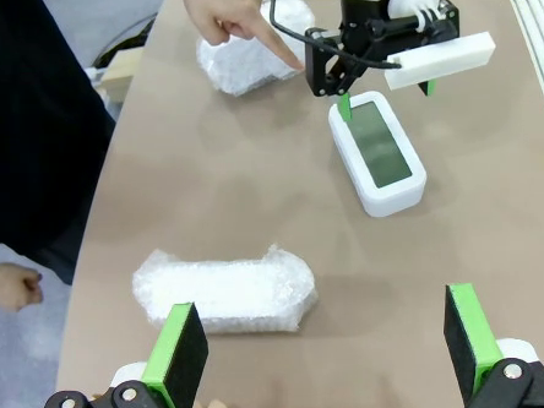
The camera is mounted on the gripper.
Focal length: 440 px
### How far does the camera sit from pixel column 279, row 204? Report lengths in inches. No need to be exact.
20 inches.

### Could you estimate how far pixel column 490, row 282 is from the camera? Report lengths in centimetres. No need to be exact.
41 centimetres.

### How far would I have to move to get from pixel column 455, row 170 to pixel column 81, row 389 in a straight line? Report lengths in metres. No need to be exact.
0.50 metres.

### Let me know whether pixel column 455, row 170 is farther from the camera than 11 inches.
Yep.

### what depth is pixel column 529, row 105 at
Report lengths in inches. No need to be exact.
19 inches.

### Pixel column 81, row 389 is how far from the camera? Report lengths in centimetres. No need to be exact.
46 centimetres.

